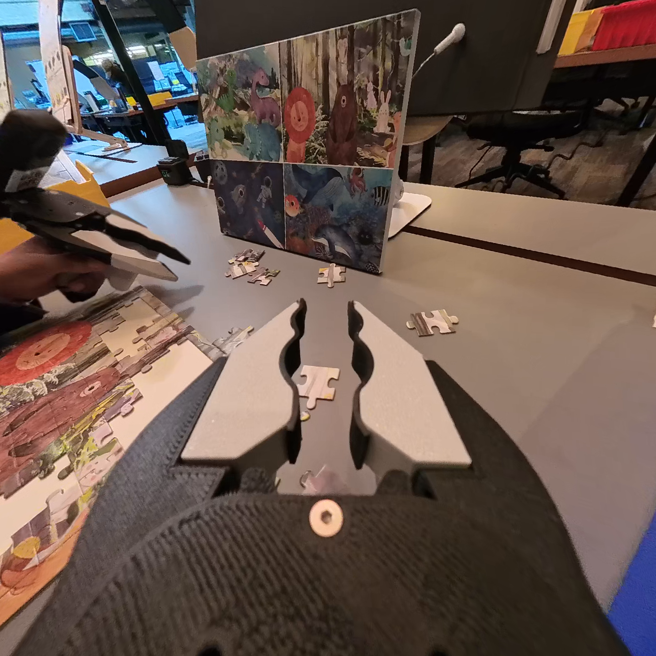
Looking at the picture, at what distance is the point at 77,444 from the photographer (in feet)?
0.737

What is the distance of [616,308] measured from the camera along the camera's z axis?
25.0cm

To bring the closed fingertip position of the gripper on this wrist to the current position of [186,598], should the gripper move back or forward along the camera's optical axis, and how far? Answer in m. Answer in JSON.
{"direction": "back", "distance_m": 0.112}

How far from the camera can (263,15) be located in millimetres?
331

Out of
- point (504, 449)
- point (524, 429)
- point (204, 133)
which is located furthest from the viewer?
point (204, 133)

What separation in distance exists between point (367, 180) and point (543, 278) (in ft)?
0.700

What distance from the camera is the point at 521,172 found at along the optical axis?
1.806 metres

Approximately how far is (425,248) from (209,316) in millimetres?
286

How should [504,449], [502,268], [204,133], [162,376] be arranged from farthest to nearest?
[204,133] → [502,268] → [162,376] → [504,449]

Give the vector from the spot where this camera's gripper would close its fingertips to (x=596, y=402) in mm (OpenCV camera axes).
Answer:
(189, 67, 41)

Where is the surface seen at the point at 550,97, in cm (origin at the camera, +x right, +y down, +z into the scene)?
(105.1, -108.4, 129.7)

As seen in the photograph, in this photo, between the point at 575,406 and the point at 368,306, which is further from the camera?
the point at 368,306

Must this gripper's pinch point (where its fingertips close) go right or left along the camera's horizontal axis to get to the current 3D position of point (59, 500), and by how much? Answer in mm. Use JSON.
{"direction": "left", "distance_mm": 190}

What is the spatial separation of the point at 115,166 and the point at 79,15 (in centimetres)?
707.8

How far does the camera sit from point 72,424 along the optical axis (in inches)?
9.41

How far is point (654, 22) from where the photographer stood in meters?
0.881

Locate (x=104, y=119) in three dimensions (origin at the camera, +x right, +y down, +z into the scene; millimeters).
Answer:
(-2877, -2692, 3546)

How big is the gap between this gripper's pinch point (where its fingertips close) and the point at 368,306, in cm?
15.1

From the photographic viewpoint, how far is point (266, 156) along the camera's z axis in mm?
360

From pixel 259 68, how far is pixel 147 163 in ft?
2.493

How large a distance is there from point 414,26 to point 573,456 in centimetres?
33.8

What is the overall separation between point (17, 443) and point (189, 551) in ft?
1.018

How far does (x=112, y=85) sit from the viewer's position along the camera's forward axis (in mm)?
3510

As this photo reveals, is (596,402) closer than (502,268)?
Yes

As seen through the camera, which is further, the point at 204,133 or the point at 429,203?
the point at 204,133

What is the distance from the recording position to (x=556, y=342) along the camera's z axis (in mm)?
233

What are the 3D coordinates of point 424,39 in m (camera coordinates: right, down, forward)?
(0.087, -0.260, 0.248)
